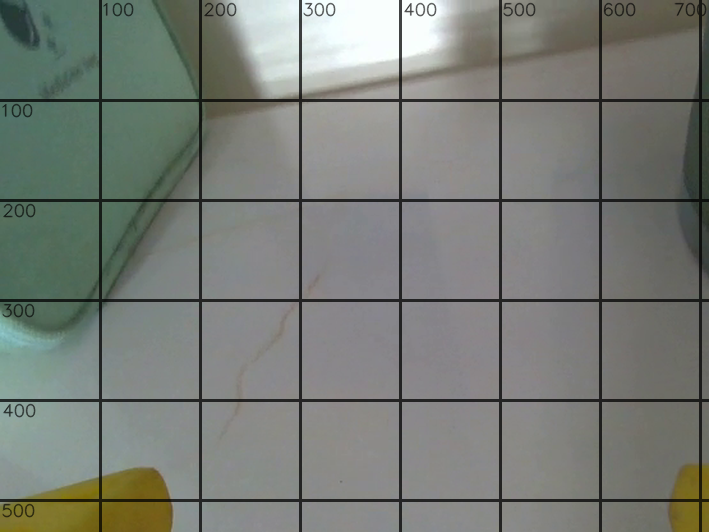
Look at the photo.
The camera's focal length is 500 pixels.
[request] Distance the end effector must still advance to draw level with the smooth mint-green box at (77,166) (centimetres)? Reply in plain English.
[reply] Measured along the approach axis, the fingertips are short of the smooth mint-green box at (77,166) by 19.1 centimeters.
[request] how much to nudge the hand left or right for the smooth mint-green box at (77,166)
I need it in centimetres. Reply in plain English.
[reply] With respect to the gripper tips, the lateral displacement of the smooth mint-green box at (77,166) is 17.4 centimeters to the left.
